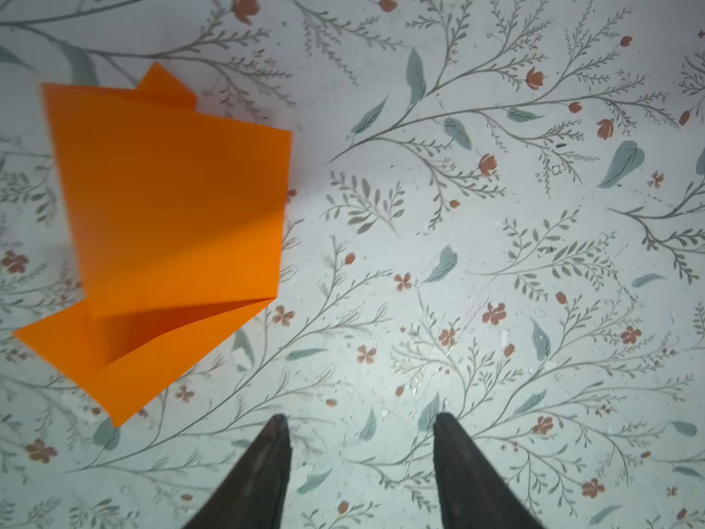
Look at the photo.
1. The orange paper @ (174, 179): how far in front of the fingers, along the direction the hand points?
About 7.8 cm.
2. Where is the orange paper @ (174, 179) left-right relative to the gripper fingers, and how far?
Left 8.6 cm.
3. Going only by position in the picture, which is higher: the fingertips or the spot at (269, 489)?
The fingertips.
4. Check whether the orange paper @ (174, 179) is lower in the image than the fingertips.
No.
